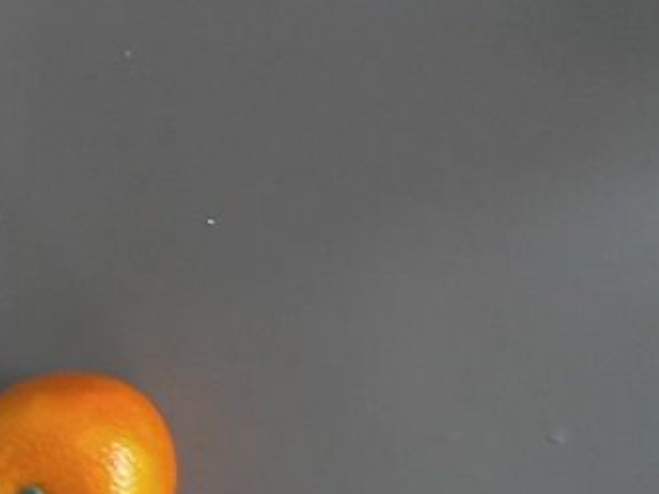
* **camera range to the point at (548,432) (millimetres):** 323
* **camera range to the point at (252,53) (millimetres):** 325
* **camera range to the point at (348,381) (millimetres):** 324
